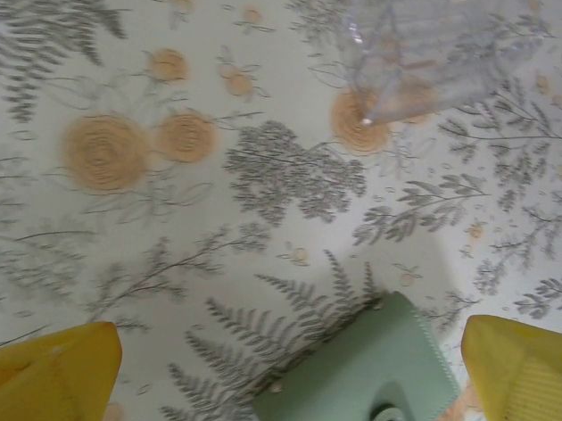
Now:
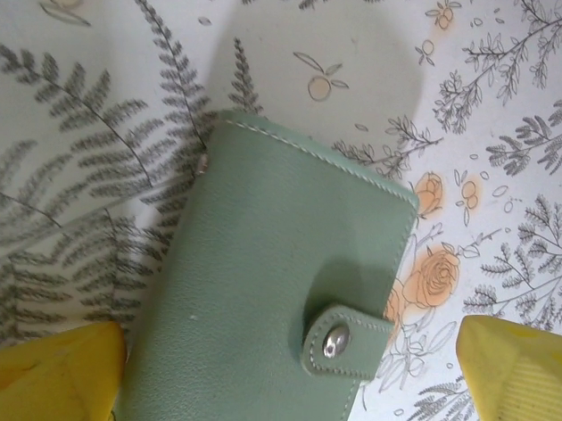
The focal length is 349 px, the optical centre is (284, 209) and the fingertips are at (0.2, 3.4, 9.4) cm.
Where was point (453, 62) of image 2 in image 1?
[485, 254]
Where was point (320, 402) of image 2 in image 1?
out of view
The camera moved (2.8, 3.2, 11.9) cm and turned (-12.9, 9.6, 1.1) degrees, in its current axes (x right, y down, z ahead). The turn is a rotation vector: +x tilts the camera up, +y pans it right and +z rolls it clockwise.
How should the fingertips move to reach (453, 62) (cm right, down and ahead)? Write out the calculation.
In image 1: (485, 254)
Lens distortion: small
Without the rotation = (485, 254) rotated by (12.9, -9.6, -1.1) degrees = (413, 171)
Disparity in y = 171 − 62 = 109 px
Pixels from centre = 171 − 209 = -38 px
Depth = (focal length × move down − pixels from centre × move ahead) ÷ disparity = (349 × 3.2 − (-38) × 11.9) ÷ 109 = (1116.8 − (-452.2)) ÷ 109 = 1569 ÷ 109 = 14.4 cm
Right of the camera = (x − centre x) × depth ÷ focal length = (453 − 284) × 14.4 ÷ 349 = 7.0 cm
Down from the camera = (y − centre y) × depth ÷ focal length = (62 − 209) × 14.4 ÷ 349 = -6.1 cm
Offset = (right, down, depth) − fingertips = (7.0, -6.1, 14.4) − (0.2, 3.4, 9.4) = (6.8, -9.5, 5.0) cm
Would the fingertips close on that exact spot? no
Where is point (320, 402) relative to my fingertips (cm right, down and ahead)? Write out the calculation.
In image 1: out of view, so can't triangulate
Estimated depth ≈ 10.6 cm
Right of the camera = (x − centre x) × depth ÷ focal length = (320 − 284) × 10.6 ÷ 349 = 1.1 cm
Down from the camera = (y − centre y) × depth ÷ focal length = (402 − 209) × 10.6 ÷ 349 = 5.9 cm
Offset = (right, down, depth) − fingertips = (1.1, 5.9, 10.6) − (0.2, 3.4, 9.4) = (0.9, 2.5, 1.2) cm
Would the fingertips close on that exact spot? no
